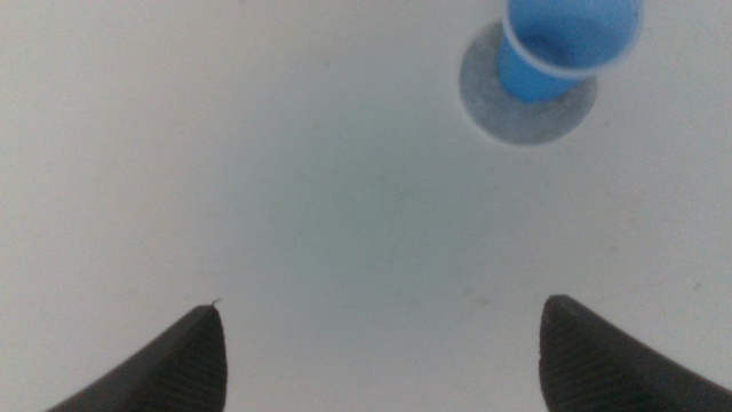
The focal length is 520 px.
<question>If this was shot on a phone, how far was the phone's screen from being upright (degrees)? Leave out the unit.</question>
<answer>80</answer>
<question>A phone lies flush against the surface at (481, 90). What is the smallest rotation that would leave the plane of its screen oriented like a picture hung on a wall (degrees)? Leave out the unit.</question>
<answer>85</answer>
